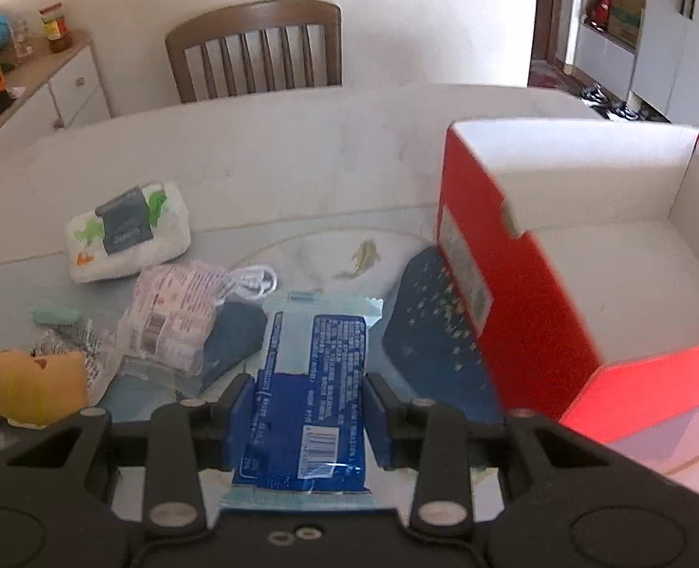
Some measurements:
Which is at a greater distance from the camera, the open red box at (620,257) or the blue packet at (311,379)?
open red box
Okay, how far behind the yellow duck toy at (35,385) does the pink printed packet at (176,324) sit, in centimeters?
6.4
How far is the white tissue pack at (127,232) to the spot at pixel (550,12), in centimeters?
320.1
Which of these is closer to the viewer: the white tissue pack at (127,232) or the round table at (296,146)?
white tissue pack
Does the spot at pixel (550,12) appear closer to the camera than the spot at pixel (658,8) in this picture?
no
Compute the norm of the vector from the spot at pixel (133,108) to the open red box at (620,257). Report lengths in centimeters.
126.9
